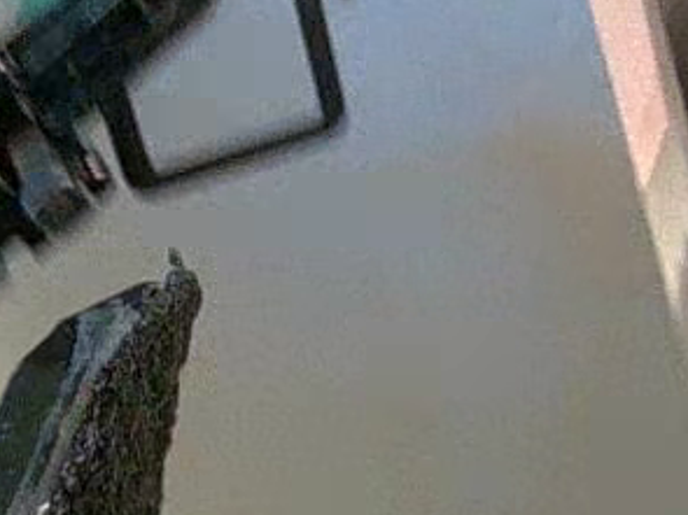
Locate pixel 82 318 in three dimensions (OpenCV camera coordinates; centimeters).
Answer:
(-2.6, 0.6, 9.5)

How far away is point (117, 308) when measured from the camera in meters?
0.10

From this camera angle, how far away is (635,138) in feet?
1.84

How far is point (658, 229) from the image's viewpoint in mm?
584

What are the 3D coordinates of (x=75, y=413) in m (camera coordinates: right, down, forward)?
(-0.023, 0.013, 0.082)

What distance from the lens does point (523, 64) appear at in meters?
0.55

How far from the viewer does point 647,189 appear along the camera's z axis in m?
0.57

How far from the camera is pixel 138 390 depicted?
92 millimetres

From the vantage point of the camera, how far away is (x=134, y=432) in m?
0.09

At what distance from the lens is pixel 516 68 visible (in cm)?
55.1

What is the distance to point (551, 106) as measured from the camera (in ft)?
1.82
